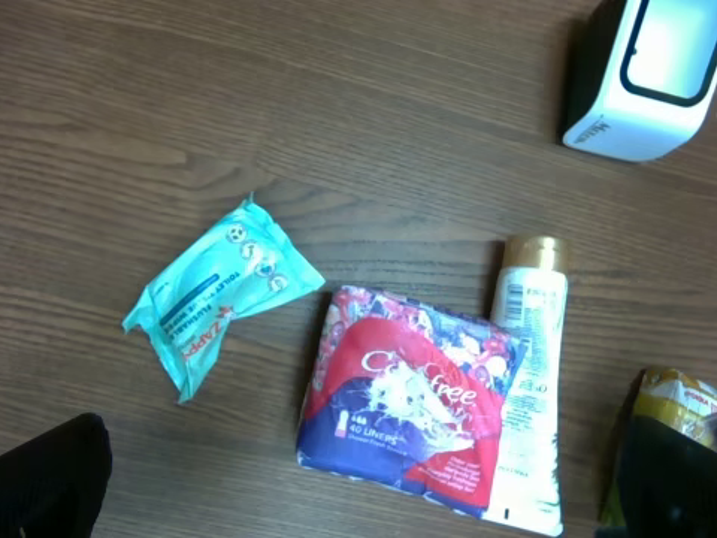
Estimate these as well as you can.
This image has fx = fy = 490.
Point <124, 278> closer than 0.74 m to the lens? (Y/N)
Y
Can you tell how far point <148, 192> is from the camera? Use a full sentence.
The camera is separated from point <148, 192> by 0.351 m.
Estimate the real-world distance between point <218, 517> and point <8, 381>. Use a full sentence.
The distance separating point <218, 517> and point <8, 381> is roughly 0.171 m.
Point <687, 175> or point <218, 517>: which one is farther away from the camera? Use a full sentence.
Of the two, point <687, 175> and point <218, 517>, the farther is point <687, 175>.
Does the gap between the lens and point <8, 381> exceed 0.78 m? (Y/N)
N
